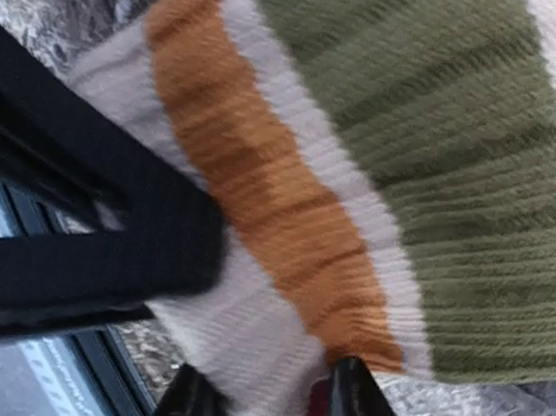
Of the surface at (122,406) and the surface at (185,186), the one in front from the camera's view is the surface at (185,186).
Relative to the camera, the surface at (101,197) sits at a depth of 6.9 cm.
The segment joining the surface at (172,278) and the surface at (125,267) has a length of 0.8 cm.
